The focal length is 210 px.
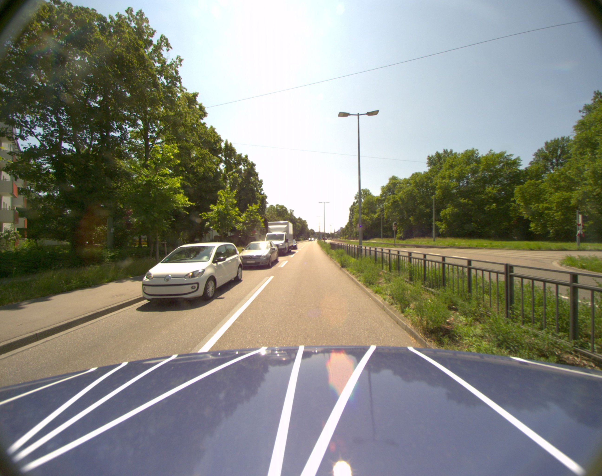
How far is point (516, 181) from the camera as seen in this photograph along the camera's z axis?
50.1m

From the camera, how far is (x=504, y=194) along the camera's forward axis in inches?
1797

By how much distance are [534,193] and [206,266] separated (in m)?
52.2

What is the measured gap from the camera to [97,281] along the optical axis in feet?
23.7

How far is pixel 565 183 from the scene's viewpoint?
34361 mm

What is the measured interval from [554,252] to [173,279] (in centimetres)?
2768

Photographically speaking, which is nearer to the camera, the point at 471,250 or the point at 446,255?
the point at 446,255

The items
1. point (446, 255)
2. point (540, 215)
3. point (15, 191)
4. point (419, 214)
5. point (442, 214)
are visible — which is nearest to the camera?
point (446, 255)

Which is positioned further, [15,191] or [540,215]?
[540,215]

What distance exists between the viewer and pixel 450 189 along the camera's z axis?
5398cm

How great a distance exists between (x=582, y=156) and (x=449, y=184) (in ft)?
68.7

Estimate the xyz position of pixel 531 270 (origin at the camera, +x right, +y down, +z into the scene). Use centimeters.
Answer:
(1102, 144, 1016)

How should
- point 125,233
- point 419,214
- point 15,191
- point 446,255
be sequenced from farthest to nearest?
point 419,214 → point 15,191 → point 446,255 → point 125,233

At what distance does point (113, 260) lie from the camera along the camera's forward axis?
12.5 meters

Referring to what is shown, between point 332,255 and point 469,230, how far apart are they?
196 ft

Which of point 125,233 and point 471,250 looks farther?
point 471,250

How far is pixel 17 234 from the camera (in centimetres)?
2012

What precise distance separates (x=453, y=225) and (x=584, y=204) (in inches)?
1009

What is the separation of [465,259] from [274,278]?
46.0 feet

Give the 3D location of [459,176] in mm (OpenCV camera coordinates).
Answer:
(40144, -16108, 53798)

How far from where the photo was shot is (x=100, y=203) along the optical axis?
11.2m

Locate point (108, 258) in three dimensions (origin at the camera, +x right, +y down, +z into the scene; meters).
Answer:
(-11.00, 1.01, 12.00)

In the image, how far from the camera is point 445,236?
53892 mm
